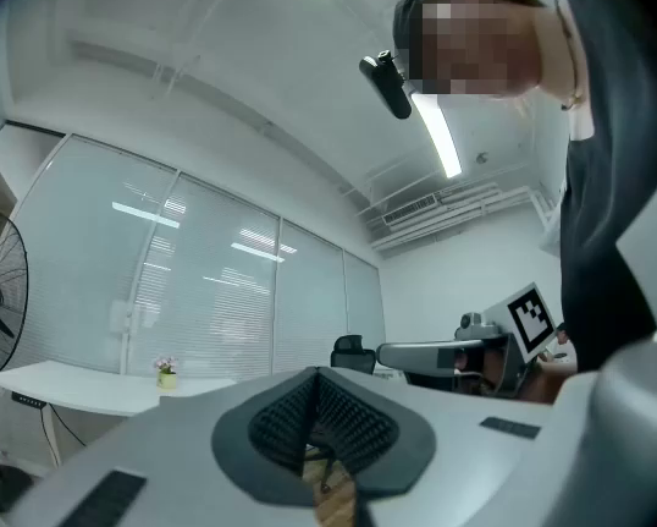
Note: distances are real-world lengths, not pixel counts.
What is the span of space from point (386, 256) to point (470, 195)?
1.791 meters

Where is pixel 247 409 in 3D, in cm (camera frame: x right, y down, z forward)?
(-3.3, 6.0, 5.9)

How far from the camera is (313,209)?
2.428 meters

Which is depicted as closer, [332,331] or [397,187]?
[332,331]

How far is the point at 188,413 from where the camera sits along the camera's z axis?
0.051m

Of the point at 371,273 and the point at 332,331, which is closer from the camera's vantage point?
the point at 332,331

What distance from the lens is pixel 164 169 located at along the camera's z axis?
1.100 m

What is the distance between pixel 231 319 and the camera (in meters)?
1.247

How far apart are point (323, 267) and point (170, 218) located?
1.647 m

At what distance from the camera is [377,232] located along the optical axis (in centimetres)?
360.6

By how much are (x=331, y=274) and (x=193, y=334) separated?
65.29 inches

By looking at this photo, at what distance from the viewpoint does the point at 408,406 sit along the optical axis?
0.198 ft

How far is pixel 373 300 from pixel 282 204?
1.999 meters

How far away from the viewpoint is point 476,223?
8.871ft

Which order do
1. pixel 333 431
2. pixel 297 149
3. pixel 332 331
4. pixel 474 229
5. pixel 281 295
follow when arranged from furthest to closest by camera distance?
pixel 474 229 → pixel 297 149 → pixel 332 331 → pixel 281 295 → pixel 333 431

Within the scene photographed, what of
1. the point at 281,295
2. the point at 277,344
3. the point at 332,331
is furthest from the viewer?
the point at 332,331

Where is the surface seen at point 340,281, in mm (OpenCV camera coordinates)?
(154, 241, 2406)

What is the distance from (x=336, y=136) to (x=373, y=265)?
213.8cm

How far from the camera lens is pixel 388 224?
2946 mm

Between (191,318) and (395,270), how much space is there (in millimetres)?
3143

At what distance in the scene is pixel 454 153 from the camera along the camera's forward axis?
1.640m

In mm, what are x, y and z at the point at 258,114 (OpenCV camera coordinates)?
(-836, -1890, 1875)

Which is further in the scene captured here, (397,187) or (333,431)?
(397,187)
